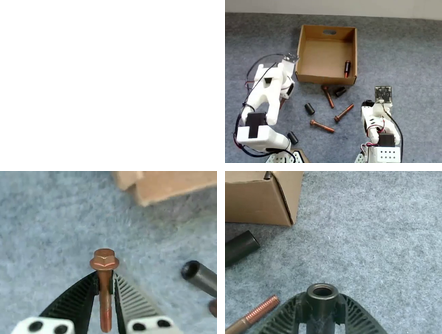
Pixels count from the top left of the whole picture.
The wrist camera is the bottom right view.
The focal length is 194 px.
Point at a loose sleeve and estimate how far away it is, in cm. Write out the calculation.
Pixel: (235, 248)
Edges: (230, 240), (241, 258)
Span in pixels = √((241 - 230)² + (258 - 240)²) = 21 px
True span ≈ 1.8 cm
Depth = focal length · true span / span in pixels = 194 · 1.8 / 21 = 16.6 cm
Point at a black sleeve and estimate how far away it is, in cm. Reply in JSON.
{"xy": [321, 310], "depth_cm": 10.6}
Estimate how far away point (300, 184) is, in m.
0.20
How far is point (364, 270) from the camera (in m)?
0.17
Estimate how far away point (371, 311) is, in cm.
15.9
